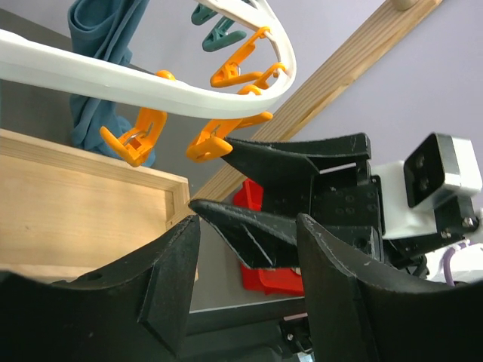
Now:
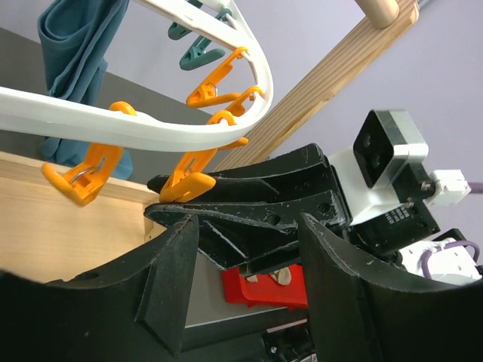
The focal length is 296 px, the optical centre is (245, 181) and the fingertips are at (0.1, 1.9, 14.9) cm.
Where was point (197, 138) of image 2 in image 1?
[227, 105]
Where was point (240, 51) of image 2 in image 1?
[263, 31]
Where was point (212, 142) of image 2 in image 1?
[239, 111]
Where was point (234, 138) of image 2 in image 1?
[259, 109]
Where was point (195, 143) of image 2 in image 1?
[224, 110]
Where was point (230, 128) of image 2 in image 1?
[257, 98]
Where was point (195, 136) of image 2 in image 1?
[225, 103]
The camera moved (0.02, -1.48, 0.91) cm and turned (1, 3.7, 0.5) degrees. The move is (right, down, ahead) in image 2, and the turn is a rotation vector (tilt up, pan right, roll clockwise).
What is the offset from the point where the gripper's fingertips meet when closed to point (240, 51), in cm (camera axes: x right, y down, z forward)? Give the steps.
Match in image 1: (263, 31)
Lens distortion: small, but the parallax is too slight for a reliable depth
Estimated depth ≈ 24.6 cm
Right of the camera = (x − centre x) × depth / focal length = (240 − 245) × 24.6 / 296 = -0.4 cm
Down from the camera = (y − centre y) × depth / focal length = (51 − 181) × 24.6 / 296 = -10.8 cm
From the fingertips = (right, down, depth) − fingertips = (-0.4, -10.8, 24.6) − (0.1, 1.9, 14.9) = (-0.5, -12.7, 9.7) cm
If I closed now, would that point be between the fingertips? no
